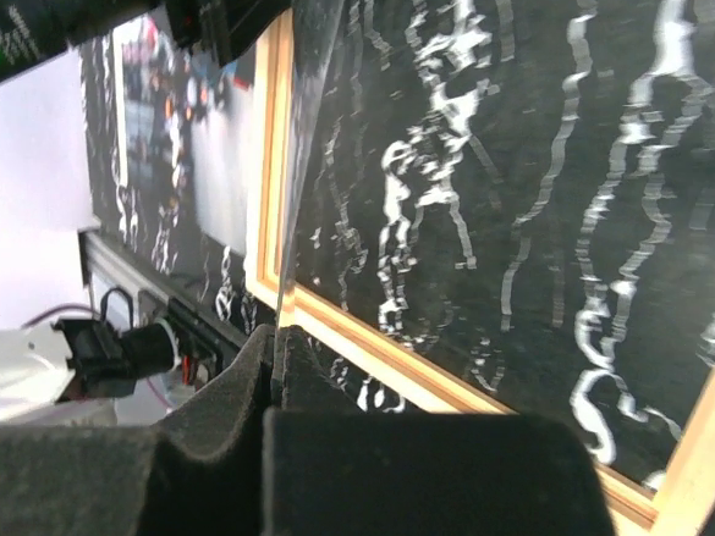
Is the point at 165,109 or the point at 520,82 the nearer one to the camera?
the point at 520,82

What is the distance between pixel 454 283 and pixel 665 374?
11.4cm

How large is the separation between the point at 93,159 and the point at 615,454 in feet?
2.322

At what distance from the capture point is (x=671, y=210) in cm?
23.5

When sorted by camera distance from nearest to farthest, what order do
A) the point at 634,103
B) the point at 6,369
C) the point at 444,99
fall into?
the point at 634,103 → the point at 444,99 → the point at 6,369

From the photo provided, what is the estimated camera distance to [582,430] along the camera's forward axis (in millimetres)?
282

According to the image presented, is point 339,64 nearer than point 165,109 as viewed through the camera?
Yes

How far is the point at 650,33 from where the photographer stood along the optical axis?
22.8cm

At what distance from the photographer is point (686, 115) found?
22.5 cm

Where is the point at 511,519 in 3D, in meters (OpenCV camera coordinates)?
(0.009, 0.014, 0.030)

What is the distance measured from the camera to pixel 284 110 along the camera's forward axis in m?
0.396

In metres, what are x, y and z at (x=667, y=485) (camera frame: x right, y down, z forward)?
(0.142, 0.100, 0.256)

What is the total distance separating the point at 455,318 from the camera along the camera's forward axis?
32.5cm

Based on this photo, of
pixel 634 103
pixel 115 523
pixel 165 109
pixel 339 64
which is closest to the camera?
pixel 115 523

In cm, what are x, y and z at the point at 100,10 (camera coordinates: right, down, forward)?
(-13.6, -13.7, 26.9)

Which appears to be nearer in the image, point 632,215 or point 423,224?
point 632,215

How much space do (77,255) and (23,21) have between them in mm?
642

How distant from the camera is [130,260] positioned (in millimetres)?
691

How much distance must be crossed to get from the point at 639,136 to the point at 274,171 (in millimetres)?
261

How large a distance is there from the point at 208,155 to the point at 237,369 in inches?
16.55

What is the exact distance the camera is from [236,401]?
0.087 m

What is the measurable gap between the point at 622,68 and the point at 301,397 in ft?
0.722

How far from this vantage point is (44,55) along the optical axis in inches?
10.28
